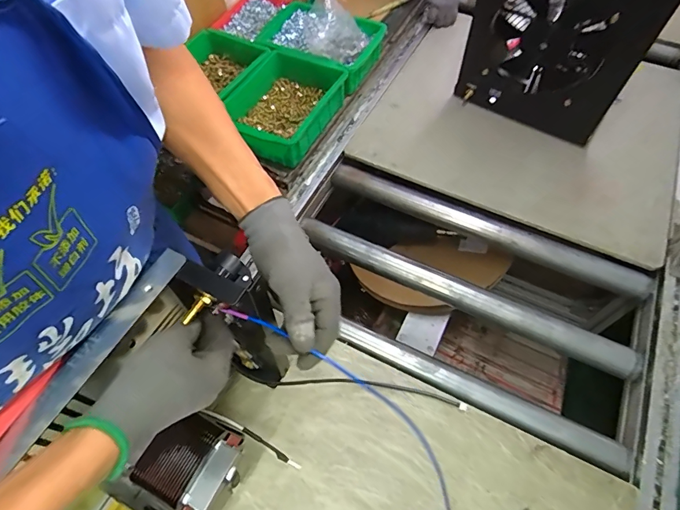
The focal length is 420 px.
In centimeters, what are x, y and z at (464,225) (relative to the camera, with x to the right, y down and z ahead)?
(23.5, -5.6, 78.9)

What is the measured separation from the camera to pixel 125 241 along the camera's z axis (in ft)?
1.009

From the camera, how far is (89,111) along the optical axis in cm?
23.8

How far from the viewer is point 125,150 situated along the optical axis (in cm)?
28.3

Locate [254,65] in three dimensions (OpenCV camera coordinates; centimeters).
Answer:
(-18.5, -40.7, 90.0)

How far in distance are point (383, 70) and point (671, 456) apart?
2.890 ft

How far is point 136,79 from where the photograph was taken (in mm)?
284

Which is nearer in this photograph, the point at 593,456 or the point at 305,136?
the point at 593,456

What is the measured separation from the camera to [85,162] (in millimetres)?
243

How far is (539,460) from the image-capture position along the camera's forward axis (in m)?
0.552

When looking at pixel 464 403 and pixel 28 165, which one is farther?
pixel 464 403

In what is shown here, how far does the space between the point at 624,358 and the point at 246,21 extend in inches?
40.43

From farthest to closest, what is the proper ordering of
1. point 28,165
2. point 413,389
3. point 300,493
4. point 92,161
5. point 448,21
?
point 448,21, point 413,389, point 300,493, point 92,161, point 28,165

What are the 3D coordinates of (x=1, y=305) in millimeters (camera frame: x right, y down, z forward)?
(-179, 26, 221)

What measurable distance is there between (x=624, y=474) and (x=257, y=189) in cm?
60.7

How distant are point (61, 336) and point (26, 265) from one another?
7.7cm

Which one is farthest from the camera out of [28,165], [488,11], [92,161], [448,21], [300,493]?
[448,21]

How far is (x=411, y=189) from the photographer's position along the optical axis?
0.816m

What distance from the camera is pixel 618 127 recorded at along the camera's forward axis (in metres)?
0.903

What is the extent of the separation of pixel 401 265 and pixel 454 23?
2.334 feet

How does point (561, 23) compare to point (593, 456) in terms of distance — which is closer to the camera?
point (593, 456)

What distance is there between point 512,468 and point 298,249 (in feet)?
1.362

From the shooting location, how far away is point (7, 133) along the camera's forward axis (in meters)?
0.184
